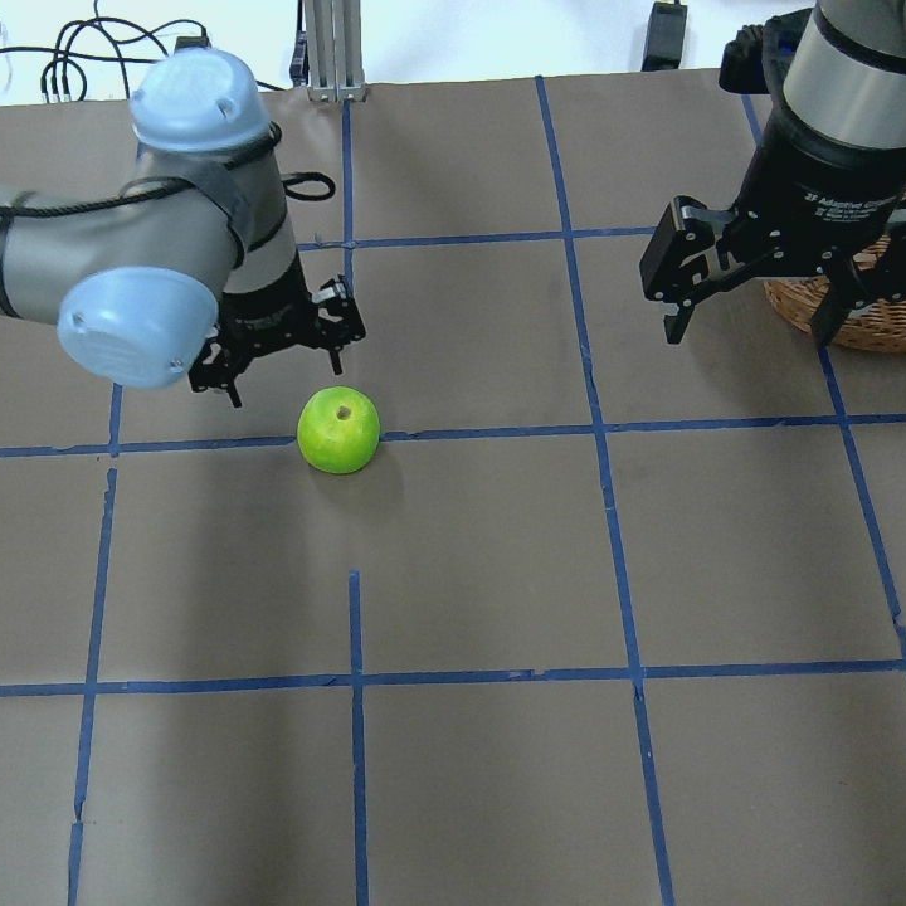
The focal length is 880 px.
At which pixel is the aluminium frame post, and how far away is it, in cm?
(332, 28), 97.1 cm
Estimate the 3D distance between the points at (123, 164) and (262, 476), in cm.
44.4
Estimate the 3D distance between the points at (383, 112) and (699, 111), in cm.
37.1
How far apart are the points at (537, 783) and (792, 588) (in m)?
0.296
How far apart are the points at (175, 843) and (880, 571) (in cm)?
67.1
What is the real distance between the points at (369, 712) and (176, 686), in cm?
17.5
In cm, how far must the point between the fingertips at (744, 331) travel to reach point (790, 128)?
16.3
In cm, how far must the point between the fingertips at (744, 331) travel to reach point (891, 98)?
20.5
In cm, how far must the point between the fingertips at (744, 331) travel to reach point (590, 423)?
30.7
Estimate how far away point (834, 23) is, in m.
0.378
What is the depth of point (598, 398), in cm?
88.6
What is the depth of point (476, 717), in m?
0.767
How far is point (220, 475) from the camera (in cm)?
87.3
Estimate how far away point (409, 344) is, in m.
0.925
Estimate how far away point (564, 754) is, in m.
0.749
